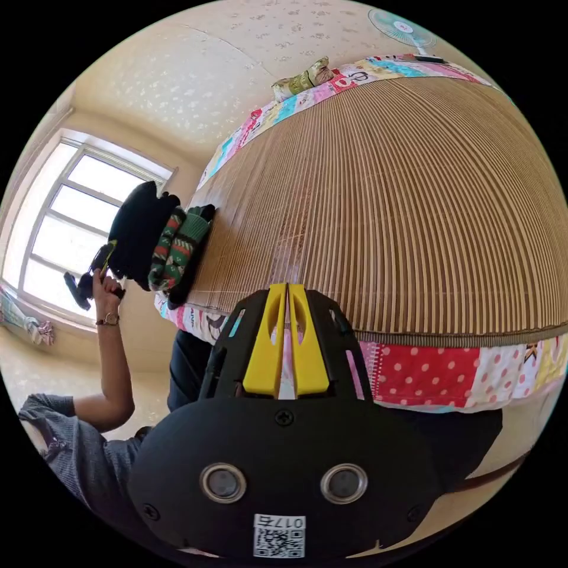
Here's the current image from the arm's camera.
distance camera the point at (x=376, y=309) Answer: 0.160 meters
distance camera the point at (x=210, y=180) Answer: 0.875 meters
distance camera the point at (x=286, y=149) Answer: 0.390 meters
